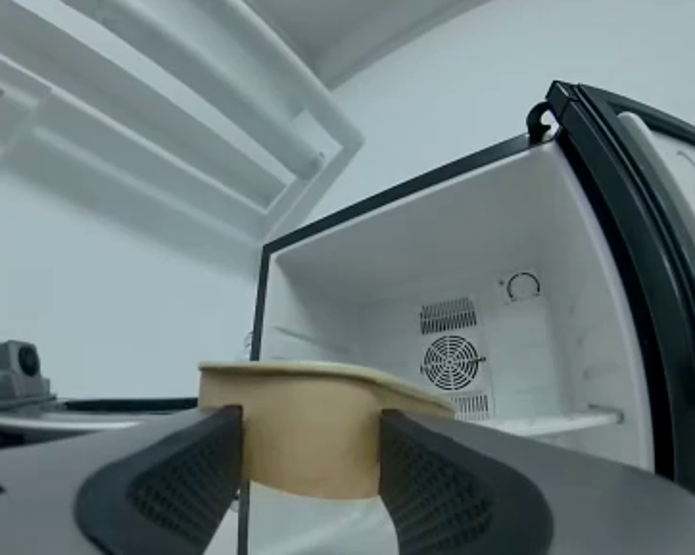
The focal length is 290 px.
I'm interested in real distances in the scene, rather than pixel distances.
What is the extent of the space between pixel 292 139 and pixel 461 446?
1.057 metres

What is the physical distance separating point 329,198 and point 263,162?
35.4cm

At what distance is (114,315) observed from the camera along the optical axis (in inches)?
24.75

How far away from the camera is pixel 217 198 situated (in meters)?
1.024

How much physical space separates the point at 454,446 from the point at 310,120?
1.463 meters

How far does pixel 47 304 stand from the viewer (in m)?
0.488

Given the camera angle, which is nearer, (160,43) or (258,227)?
(160,43)

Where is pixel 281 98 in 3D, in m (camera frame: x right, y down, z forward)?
(-0.331, -0.940, 1.354)

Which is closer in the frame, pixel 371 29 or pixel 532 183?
pixel 532 183

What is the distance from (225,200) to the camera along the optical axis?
1053 mm

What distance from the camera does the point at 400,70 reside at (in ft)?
3.349

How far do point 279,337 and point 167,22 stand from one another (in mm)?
915

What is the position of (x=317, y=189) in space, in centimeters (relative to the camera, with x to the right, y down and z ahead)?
(-10.7, -32.7, 104.2)

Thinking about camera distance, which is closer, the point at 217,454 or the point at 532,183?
the point at 217,454

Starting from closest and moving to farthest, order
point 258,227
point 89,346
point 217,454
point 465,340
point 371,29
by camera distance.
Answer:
point 217,454, point 465,340, point 89,346, point 258,227, point 371,29

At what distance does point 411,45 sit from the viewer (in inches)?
41.41

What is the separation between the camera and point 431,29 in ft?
3.355

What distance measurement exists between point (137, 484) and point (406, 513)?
78 millimetres

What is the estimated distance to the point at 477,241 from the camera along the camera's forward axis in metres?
0.376

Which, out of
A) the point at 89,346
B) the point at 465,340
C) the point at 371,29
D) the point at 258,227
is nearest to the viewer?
the point at 465,340

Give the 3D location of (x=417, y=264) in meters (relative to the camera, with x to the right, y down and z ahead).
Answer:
(0.105, -0.020, 0.431)

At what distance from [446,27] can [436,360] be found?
1306 millimetres

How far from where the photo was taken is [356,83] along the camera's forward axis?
1.176 metres
